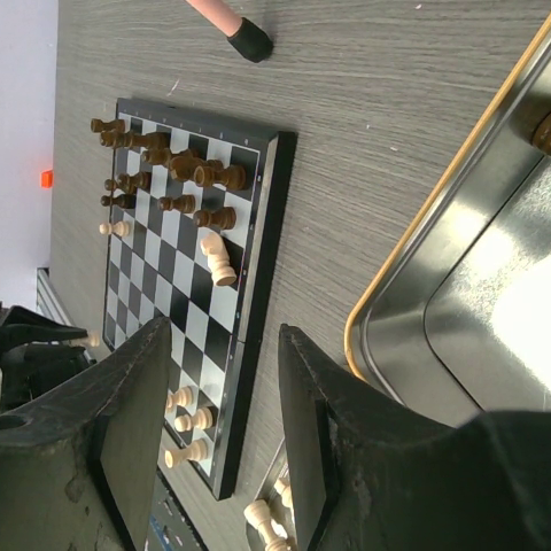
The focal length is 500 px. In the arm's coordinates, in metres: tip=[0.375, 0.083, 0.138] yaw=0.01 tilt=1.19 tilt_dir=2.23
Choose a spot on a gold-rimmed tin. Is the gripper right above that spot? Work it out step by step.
Gold-rimmed tin: pixel (522, 299)
Spot straight below the gripper: (458, 308)
Gap right in the picture ≈ 0.027 m
Gap up in the picture ≈ 0.006 m
Picture right, in the arm's axes = (cos(yaw), sin(yaw)) = (cos(0.01), sin(0.01)) = (1.000, 0.010)
Picture up, in the arm's axes = (-sin(yaw), cos(yaw)) = (-0.010, 1.000)
Move = gap right · picture right + gap up · picture up = 0.027 · (1.000, 0.010) + 0.006 · (-0.010, 1.000) = (0.027, 0.006) m
Goal = tip + move = (0.375, 0.083) + (0.027, 0.006) = (0.402, 0.089) m
Length of the move = √(0.027² + 0.006²) = 0.028 m
Lined up (within 0.02 m)? 0.028 ≥ 0.02, so no
